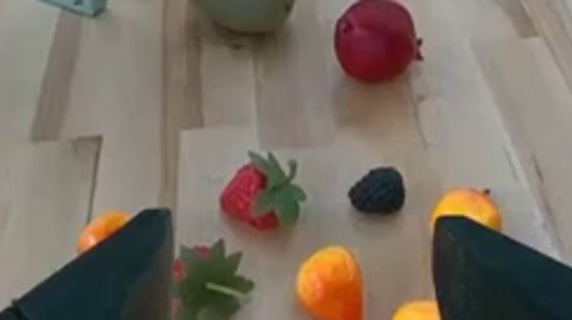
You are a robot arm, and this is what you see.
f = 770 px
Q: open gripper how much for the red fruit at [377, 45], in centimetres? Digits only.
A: 4.4
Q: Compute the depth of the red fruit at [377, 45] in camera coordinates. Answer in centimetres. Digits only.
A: 42.4
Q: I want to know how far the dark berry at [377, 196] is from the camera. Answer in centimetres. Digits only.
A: 36.4
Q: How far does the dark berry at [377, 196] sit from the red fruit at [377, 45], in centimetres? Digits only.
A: 9.8
